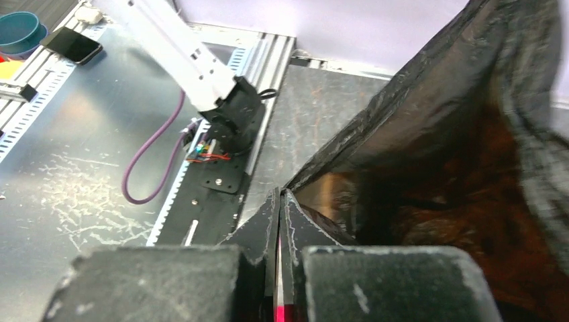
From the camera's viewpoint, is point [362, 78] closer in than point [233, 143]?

No

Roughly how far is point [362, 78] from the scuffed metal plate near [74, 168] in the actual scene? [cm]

59.7

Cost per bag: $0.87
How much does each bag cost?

Each bag costs $0.87.

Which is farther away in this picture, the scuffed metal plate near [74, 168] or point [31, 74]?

point [31, 74]

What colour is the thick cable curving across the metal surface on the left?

Purple

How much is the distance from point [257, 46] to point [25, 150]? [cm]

51.5

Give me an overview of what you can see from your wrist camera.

Your gripper fingers are at the bottom, pinching a thin dark plastic sheet or bag that fills much of the right side. Behind it are scratched metal surfaces with metal rails and measuring strips, and a white arm-like part with a black base and a cable. A dark phone-like object and a round container sit in the upper left corner.

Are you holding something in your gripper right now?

Yes, your gripper is pinching a piece of thin, crinkled sheet material.

